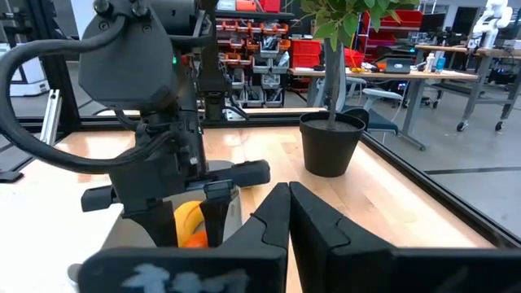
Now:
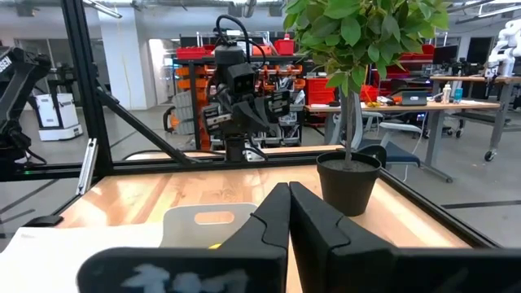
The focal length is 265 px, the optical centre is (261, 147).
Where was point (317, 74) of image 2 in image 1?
[303, 36]
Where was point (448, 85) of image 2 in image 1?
[432, 54]
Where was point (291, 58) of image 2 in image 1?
[277, 16]
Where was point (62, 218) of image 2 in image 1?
[22, 174]
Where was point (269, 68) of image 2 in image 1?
[254, 26]
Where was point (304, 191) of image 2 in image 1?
on the gripper
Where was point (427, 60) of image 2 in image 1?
[414, 28]
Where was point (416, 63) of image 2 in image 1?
[403, 31]
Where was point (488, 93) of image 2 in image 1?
[468, 65]
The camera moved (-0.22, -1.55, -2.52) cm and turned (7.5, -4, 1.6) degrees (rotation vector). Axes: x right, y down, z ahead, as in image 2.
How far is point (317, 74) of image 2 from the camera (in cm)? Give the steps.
Match in image 1: (303, 36)
Lens distortion: small
Corrected for the turn = (303, 36) rotated by (-7.5, 4, -1.6) degrees = (317, 72)
Parallax in y = 72 - 74 = -2 px, too small to triangulate
Depth by eye: about 276.9 cm
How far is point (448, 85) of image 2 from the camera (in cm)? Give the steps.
Match in image 1: (432, 54)
Lens distortion: small
Corrected for the turn = (432, 54) rotated by (-7.5, 4, -1.6) degrees = (450, 83)
Parallax in x = 450 - 448 = 2 px, too small to triangulate
Depth by eye: about 284.3 cm
